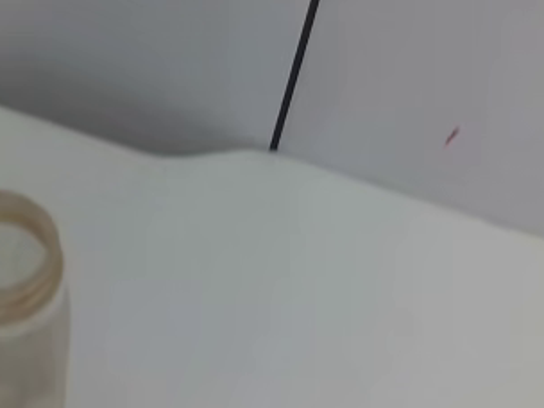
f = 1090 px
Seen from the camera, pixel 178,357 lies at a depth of 44.8 cm.
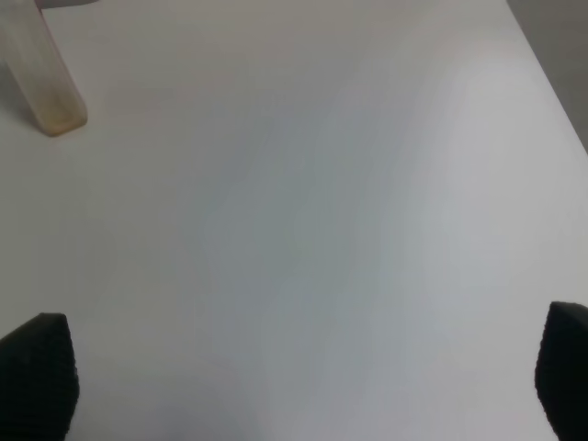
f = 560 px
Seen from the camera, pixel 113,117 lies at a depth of 51.4 cm.
